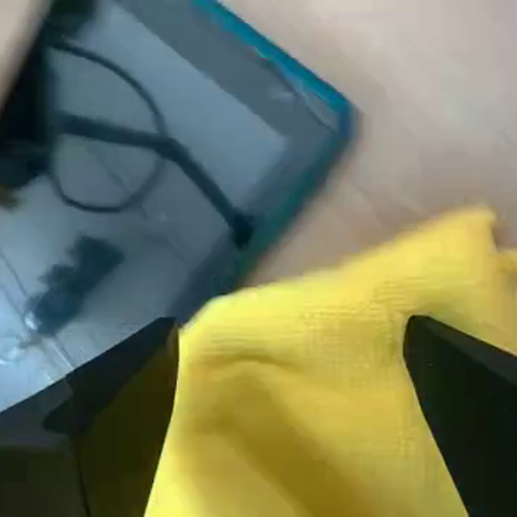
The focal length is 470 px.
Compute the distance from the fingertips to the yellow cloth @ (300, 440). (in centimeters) 3.1 centimetres in a straight line.
